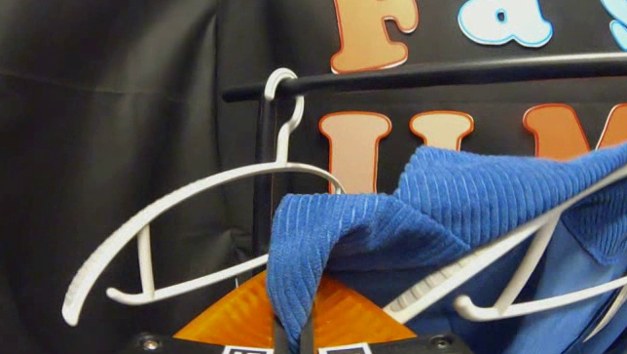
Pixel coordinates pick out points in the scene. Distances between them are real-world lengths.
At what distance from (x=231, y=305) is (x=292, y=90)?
198 millimetres

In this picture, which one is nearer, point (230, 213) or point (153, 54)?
point (153, 54)

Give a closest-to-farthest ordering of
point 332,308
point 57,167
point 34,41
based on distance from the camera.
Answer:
point 332,308 < point 34,41 < point 57,167

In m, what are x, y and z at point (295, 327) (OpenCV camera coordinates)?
(-0.005, 0.063, 0.102)

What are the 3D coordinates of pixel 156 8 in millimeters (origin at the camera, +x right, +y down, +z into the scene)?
(-350, -403, 523)

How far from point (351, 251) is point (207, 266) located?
68.5 cm

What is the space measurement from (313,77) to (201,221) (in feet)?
1.905

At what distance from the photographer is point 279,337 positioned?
98 millimetres

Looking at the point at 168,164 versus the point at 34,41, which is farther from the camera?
the point at 168,164

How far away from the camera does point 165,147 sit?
24.17 inches

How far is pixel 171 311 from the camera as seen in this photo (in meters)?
0.604

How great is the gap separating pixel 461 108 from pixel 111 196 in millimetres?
695

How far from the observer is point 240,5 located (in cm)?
71.2

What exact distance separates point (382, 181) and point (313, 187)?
0.161 meters

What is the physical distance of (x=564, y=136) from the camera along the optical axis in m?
0.491

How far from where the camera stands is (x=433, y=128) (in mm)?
588

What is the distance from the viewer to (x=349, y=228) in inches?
4.66

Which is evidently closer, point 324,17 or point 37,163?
point 37,163

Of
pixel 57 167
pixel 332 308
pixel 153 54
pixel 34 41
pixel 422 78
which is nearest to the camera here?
pixel 332 308

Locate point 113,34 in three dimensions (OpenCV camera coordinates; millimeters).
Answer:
(-373, -277, 429)

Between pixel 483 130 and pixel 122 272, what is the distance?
765mm

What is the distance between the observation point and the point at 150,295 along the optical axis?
158mm

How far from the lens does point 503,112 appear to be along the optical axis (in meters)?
0.541
